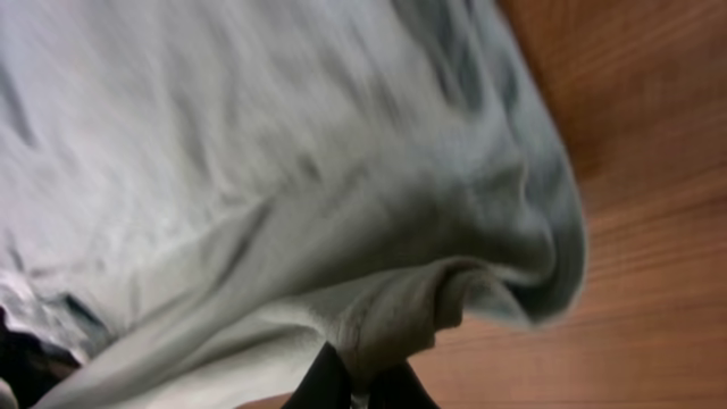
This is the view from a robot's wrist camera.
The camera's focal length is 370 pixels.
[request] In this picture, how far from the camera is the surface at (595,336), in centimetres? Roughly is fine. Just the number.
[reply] 13
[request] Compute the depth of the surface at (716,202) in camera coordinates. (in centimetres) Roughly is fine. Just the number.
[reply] 9
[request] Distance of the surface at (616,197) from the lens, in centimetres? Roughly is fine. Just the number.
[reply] 10
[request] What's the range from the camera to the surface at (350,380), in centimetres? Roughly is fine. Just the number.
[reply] 7
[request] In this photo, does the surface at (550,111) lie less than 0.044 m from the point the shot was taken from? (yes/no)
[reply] No
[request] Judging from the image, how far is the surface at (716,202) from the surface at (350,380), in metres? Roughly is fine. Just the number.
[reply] 0.10
